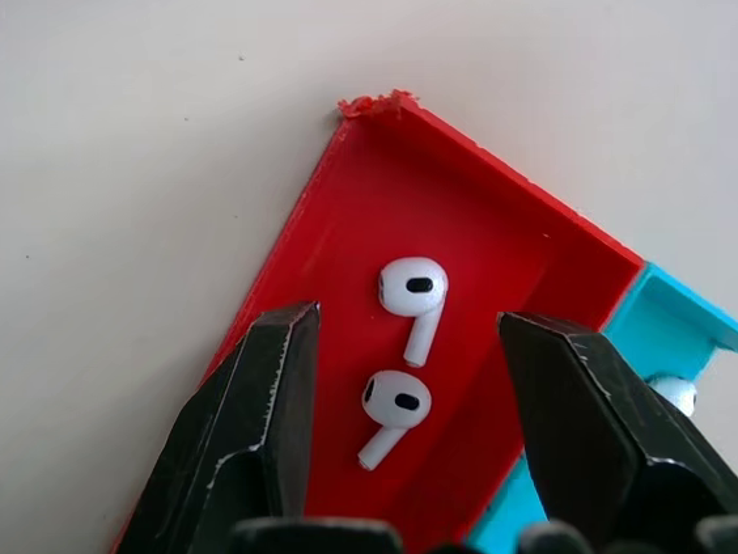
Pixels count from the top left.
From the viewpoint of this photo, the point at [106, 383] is 12.3 cm away.
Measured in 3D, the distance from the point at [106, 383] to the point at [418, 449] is 8.2 cm.
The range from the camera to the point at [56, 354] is 11.9 cm.
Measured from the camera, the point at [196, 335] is 12.5 cm away.
